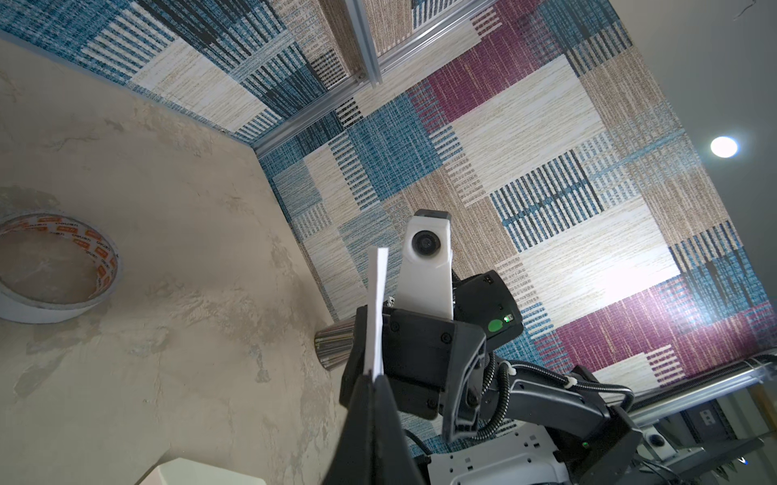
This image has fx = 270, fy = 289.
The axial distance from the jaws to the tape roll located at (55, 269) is 0.148 m.
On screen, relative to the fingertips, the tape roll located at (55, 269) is higher.
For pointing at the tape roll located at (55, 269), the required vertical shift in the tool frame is down.
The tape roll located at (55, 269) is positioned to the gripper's left.
